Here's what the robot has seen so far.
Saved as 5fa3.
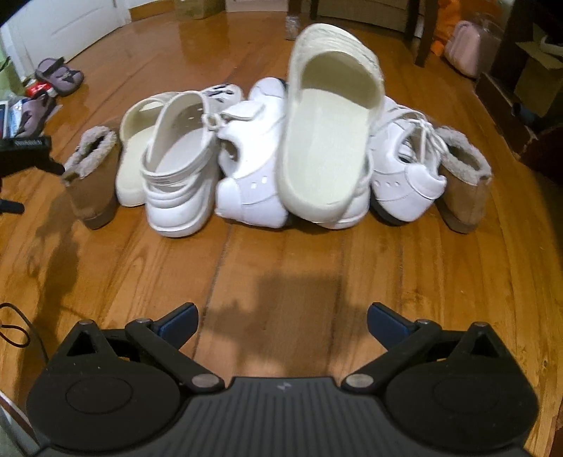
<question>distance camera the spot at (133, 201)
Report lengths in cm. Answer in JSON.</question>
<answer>{"estimate_cm": 32.4}</answer>
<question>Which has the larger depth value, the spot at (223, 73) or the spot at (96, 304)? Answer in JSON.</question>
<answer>{"estimate": "spot at (223, 73)"}</answer>
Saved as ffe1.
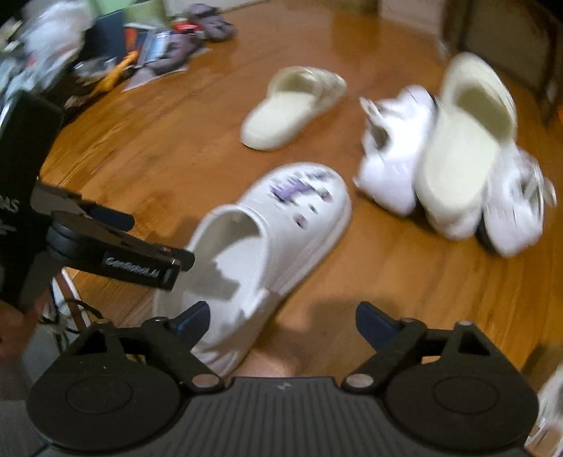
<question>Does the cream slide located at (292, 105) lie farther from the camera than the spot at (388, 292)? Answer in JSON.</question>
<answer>{"estimate": true}</answer>
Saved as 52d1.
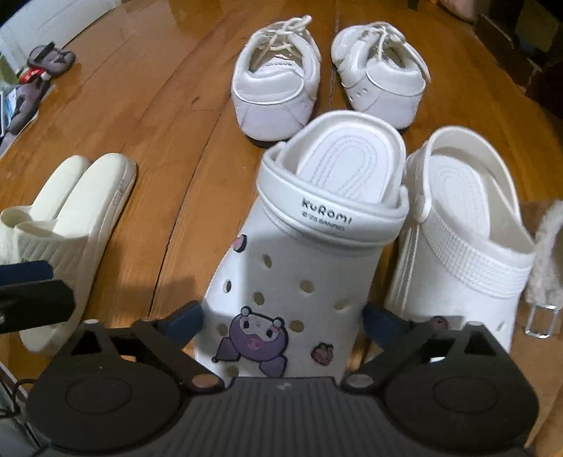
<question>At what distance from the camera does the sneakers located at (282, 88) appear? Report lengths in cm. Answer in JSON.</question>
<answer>{"estimate_cm": 19.3}</answer>
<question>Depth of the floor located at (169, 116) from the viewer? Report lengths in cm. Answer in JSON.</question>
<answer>{"estimate_cm": 31.8}</answer>
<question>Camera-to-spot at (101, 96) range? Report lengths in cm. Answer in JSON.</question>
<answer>{"estimate_cm": 38.7}</answer>
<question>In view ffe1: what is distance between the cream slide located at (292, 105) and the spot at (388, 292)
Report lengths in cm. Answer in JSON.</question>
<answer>{"estimate_cm": 34.2}</answer>
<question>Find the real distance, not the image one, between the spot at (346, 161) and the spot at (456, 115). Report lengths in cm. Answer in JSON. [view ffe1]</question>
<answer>{"estimate_cm": 18.3}</answer>
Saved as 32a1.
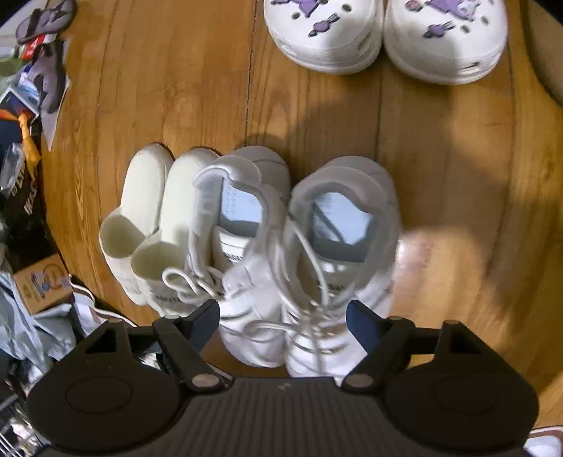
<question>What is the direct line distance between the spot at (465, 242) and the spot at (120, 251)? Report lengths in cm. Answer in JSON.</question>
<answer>{"estimate_cm": 41.2}</answer>
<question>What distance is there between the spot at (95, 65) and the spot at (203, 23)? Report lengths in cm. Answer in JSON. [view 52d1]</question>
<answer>{"estimate_cm": 34.8}</answer>
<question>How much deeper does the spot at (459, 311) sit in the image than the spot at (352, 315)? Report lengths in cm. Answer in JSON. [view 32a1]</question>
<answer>{"estimate_cm": 9.9}</answer>
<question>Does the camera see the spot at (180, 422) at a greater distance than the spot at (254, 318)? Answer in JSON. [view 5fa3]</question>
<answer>{"estimate": false}</answer>
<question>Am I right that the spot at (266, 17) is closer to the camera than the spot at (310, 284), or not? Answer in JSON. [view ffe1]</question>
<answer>{"estimate": false}</answer>
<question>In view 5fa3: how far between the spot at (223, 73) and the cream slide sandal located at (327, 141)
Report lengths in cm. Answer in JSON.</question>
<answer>{"estimate_cm": 45.6}</answer>
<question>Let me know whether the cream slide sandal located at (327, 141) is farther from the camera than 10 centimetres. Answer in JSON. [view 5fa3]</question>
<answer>{"estimate": true}</answer>
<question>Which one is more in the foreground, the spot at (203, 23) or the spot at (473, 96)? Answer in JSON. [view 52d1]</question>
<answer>{"estimate": "spot at (473, 96)"}</answer>
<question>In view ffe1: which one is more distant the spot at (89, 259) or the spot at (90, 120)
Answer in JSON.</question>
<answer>{"estimate": "spot at (90, 120)"}</answer>
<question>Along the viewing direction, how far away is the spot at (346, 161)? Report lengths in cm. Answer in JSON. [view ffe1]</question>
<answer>{"estimate_cm": 38.0}</answer>
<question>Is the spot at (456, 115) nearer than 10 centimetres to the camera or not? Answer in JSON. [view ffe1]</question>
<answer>{"estimate": false}</answer>
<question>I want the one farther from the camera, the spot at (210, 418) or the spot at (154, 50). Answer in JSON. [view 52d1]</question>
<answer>{"estimate": "spot at (154, 50)"}</answer>
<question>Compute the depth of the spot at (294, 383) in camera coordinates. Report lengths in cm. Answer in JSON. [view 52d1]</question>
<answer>{"estimate_cm": 5.7}</answer>
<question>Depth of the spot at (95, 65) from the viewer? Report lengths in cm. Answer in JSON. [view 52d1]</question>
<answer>{"estimate_cm": 48.7}</answer>
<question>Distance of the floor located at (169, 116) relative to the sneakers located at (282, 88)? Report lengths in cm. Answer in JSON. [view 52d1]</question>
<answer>{"estimate_cm": 20.9}</answer>
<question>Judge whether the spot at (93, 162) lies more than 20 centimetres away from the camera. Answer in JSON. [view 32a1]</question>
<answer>{"estimate": true}</answer>
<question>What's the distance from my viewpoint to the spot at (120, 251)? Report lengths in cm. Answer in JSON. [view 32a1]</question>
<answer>{"estimate_cm": 31.9}</answer>
